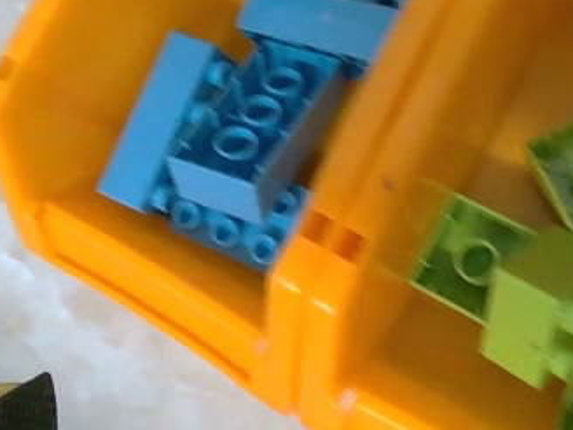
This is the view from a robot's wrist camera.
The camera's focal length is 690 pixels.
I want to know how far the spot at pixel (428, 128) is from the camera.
Approximately 0.164m.
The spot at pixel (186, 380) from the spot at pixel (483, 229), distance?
Approximately 0.124m.
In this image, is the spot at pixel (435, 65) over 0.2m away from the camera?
No.
